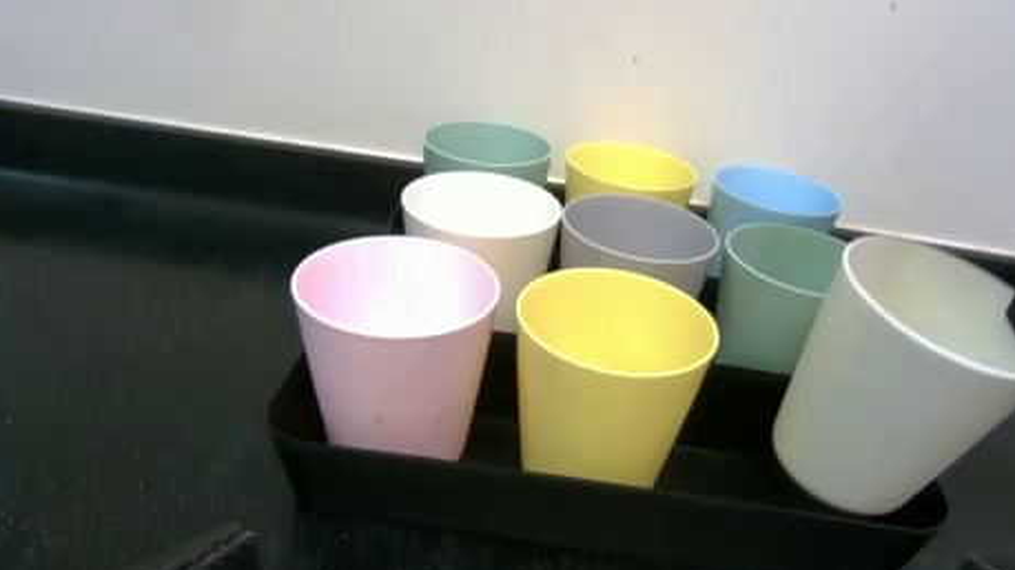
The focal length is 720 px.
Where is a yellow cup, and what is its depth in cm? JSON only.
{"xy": [612, 373], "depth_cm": 24.2}
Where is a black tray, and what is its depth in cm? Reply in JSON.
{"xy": [606, 526], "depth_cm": 27.4}
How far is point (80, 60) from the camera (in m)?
0.455
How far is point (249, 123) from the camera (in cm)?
47.1
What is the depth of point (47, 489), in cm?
27.8
